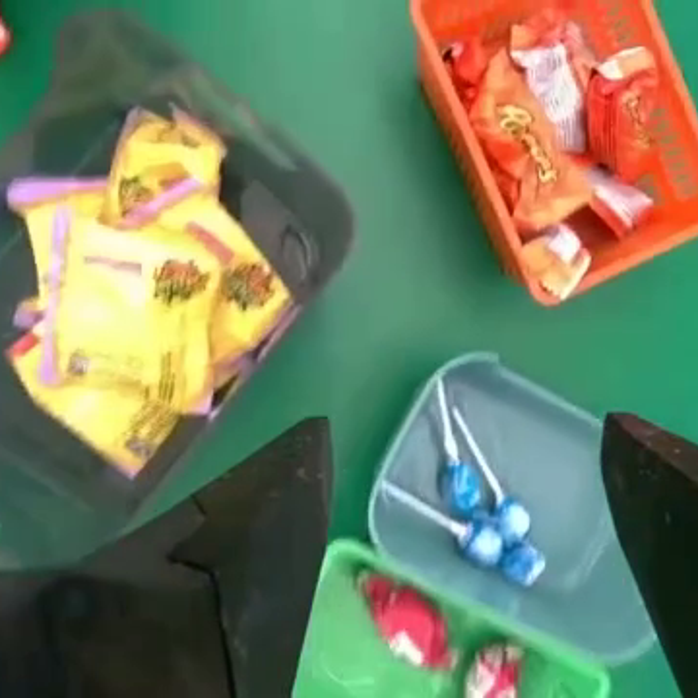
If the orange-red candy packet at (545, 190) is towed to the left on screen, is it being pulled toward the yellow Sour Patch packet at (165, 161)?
yes
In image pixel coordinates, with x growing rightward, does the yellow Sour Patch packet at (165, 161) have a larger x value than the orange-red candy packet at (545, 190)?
no
